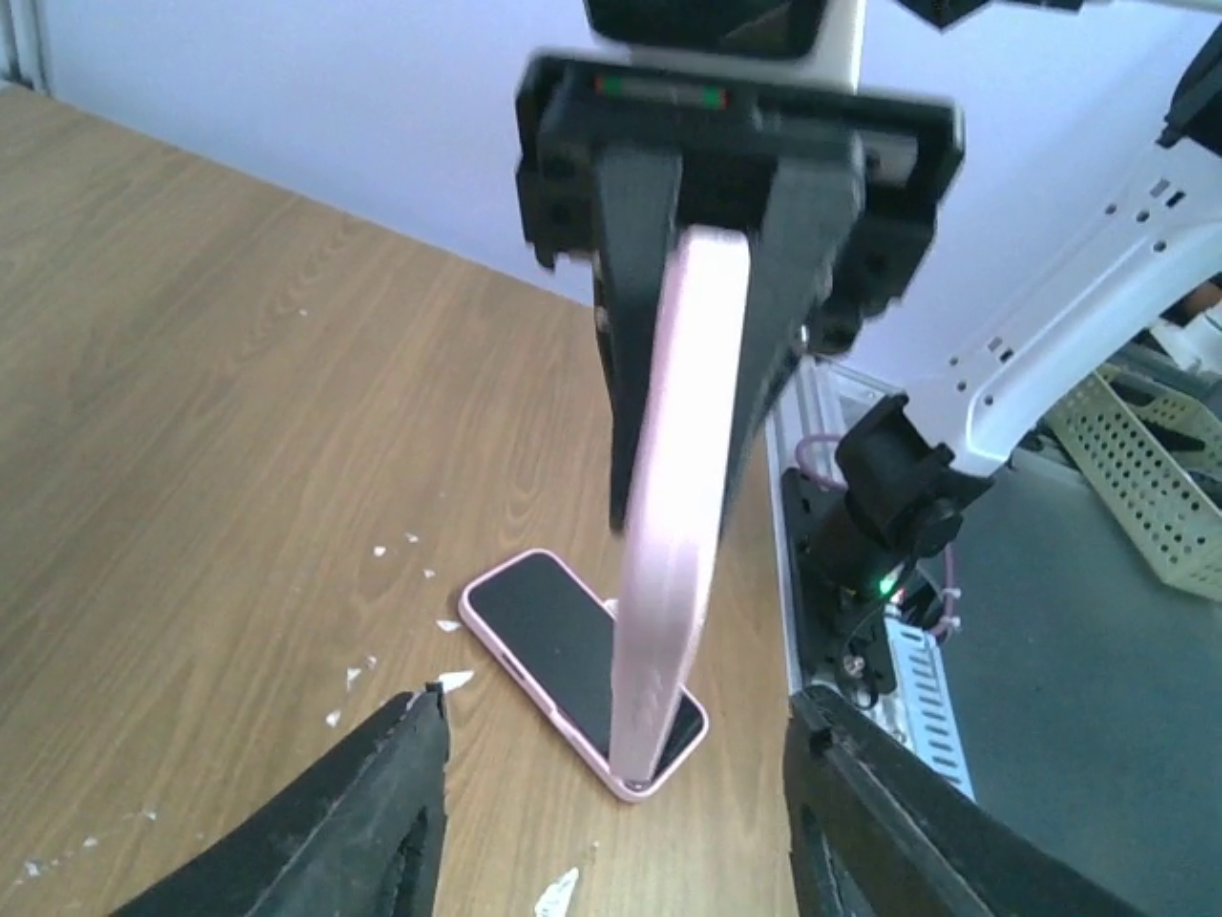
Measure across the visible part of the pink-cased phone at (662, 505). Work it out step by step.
Actual size: about 1.3 cm
Edge pixels: (628, 501), (721, 513)
Size in the image = sqrt((721 - 628)^2 + (513 - 501)^2) = 94 px
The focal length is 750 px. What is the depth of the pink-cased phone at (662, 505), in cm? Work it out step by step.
Depth = focal length * actual size / size in the image = 750 * 1.3 / 94 = 10.4 cm
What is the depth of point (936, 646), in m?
0.558
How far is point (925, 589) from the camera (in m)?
0.593
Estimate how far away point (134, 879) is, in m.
0.292
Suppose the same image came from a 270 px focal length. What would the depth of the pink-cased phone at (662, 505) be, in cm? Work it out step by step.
Depth = focal length * actual size / size in the image = 270 * 1.3 / 94 = 3.7 cm
